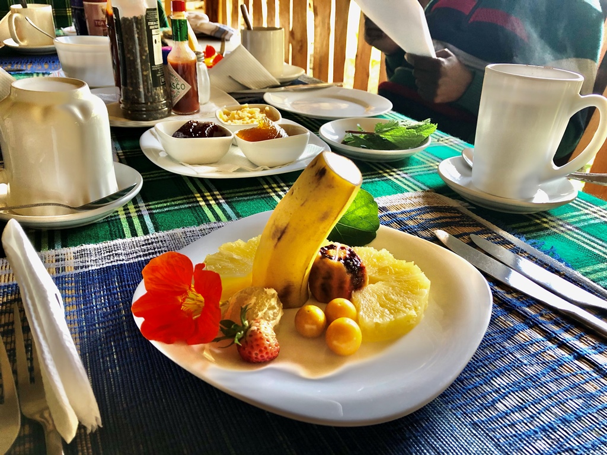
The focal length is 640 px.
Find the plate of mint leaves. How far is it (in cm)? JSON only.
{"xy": [377, 137], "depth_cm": 77.9}
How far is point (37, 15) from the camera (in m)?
1.27
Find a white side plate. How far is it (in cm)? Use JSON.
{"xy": [330, 102], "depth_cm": 98.5}
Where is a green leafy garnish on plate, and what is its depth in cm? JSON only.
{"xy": [391, 135], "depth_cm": 77.3}
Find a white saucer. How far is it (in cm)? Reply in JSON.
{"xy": [498, 203], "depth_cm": 65.4}
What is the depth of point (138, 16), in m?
0.79
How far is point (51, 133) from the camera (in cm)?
58.2
